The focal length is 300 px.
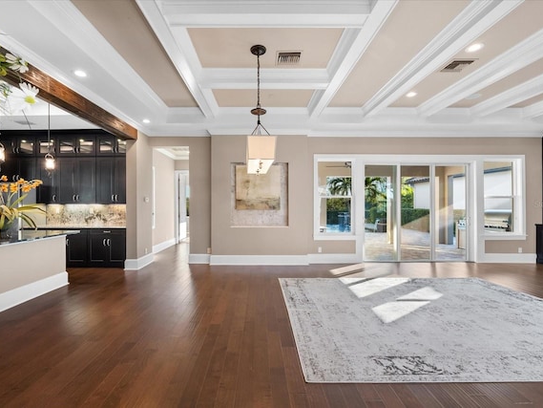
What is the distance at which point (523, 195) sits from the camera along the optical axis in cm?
686

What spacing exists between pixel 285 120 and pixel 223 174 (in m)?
1.73

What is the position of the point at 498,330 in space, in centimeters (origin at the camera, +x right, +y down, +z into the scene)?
(237, 131, 322)

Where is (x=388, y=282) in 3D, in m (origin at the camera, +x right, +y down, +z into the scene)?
(1.96, 1.31, 5.13)

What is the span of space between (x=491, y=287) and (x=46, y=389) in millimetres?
5759

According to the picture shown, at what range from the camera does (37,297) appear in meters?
4.24

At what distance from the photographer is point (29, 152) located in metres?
6.29

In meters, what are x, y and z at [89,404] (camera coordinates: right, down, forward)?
(-1.22, 1.34, 2.00)

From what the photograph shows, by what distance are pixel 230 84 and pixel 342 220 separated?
3.95 metres

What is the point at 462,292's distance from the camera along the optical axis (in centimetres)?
455

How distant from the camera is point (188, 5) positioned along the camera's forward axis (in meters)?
2.81

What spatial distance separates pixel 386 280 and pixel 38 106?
6.78m

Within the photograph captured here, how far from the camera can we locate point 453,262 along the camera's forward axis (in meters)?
6.90

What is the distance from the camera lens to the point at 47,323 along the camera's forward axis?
3349 millimetres

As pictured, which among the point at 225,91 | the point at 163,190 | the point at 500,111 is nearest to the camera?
the point at 225,91

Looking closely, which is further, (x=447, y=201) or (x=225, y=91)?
(x=447, y=201)

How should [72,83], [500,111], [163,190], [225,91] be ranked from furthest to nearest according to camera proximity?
[163,190] → [500,111] → [225,91] → [72,83]

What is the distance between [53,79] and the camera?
3.69 meters

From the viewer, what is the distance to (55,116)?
5.39 m

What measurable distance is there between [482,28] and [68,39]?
13.5ft

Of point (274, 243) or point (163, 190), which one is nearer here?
point (274, 243)

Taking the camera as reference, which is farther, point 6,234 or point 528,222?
point 528,222

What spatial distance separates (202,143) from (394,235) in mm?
4802
